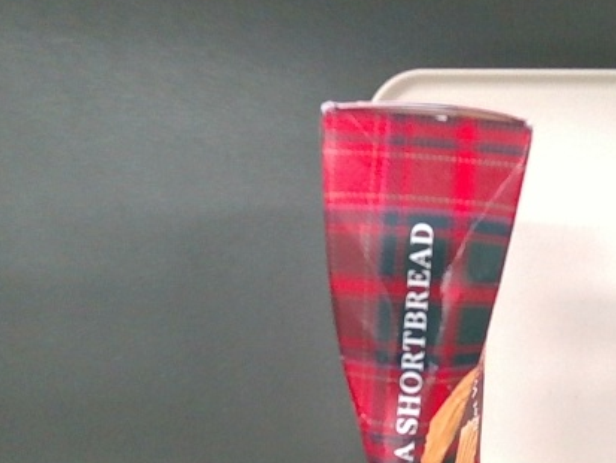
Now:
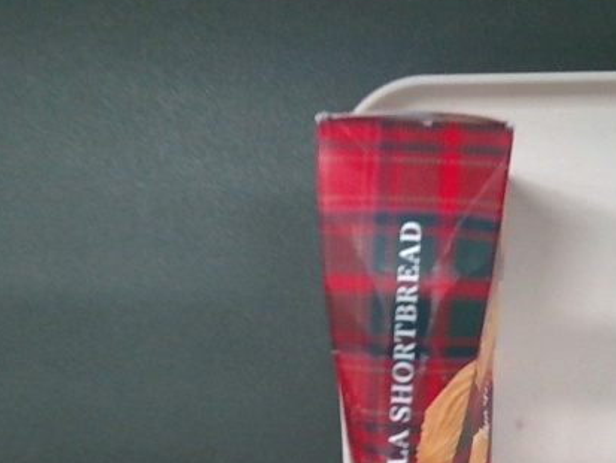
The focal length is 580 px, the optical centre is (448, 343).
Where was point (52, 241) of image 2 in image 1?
[173, 176]
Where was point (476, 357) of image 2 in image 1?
moved
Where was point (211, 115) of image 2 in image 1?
[280, 92]
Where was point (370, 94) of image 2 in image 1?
[386, 81]
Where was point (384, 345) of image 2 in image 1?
moved
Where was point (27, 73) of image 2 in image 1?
[155, 63]
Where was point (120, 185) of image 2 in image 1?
[219, 139]
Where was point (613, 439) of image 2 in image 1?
[537, 298]
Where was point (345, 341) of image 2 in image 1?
moved
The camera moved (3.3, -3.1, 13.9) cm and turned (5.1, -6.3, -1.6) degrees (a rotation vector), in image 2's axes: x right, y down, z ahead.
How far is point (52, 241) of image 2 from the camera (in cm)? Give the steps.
In image 1: (173, 176)
Lens distortion: small
Without the rotation = (173, 176) rotated by (-5.1, 6.3, 1.6) degrees = (256, 230)
Shift in x = 256 - 52 = 204 px
Pixels from centre = 256 - 448 = -192 px
Depth = (focal length * move right - pixels from centre * move ahead) / shift = (580 * 3.3 - (-192) * 13.9) / 204 = (1914 - (-2668.8)) / 204 = 4582.8 / 204 = 22.5 cm
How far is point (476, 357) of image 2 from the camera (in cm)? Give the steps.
In image 1: it moved, so can't triangulate
Depth by eye: about 11.8 cm
